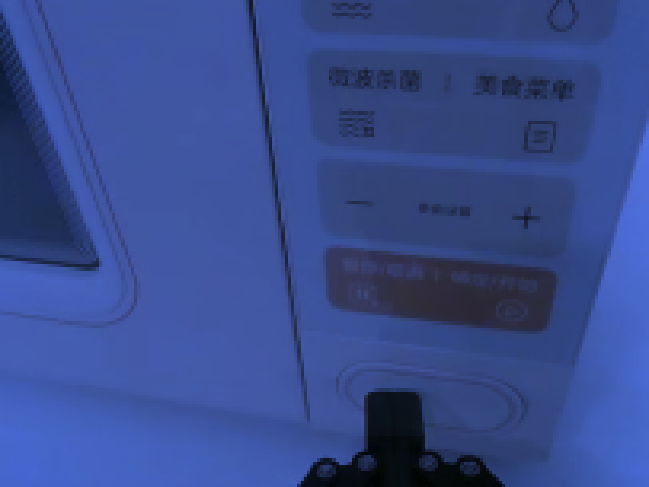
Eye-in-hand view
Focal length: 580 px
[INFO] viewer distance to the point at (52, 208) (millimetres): 178
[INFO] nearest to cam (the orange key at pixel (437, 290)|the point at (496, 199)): point at (496, 199)
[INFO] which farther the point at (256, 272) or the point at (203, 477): point at (203, 477)
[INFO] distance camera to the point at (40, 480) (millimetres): 221
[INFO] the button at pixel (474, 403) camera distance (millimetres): 176
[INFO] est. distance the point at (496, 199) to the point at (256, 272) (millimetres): 70
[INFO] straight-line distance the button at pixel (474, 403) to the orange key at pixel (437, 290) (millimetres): 48
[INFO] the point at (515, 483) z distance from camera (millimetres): 203
